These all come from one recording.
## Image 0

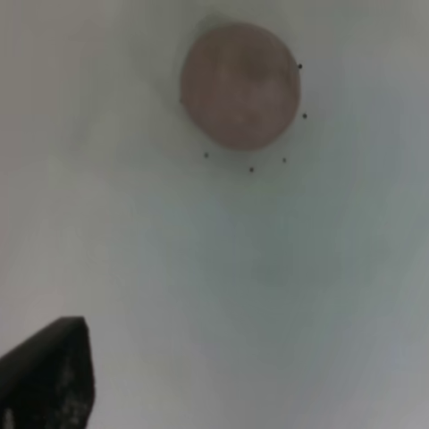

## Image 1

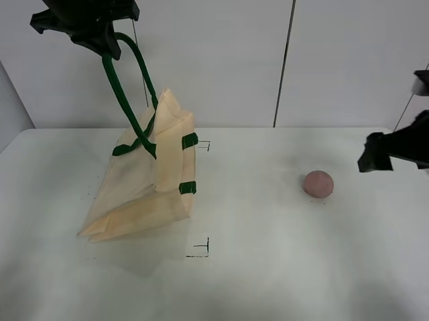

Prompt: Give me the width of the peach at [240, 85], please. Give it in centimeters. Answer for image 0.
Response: About 7.1cm, judging by the image.

